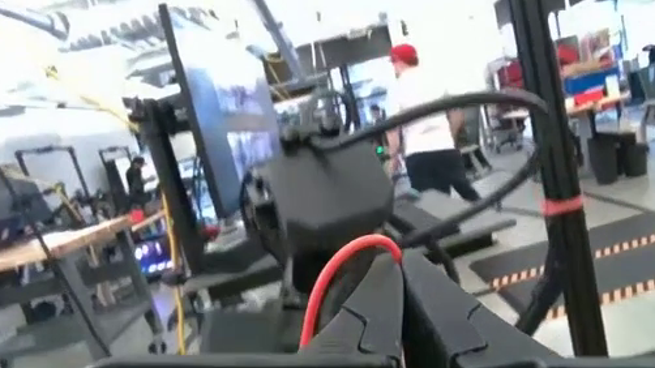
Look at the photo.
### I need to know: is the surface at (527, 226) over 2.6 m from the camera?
Yes

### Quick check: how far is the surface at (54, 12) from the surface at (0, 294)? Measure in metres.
3.174 m

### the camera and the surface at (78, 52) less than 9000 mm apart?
Yes

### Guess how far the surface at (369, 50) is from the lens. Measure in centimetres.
533.8 cm

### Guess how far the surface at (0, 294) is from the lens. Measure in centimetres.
305.4 cm

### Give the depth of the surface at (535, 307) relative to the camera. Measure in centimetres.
54.4 cm

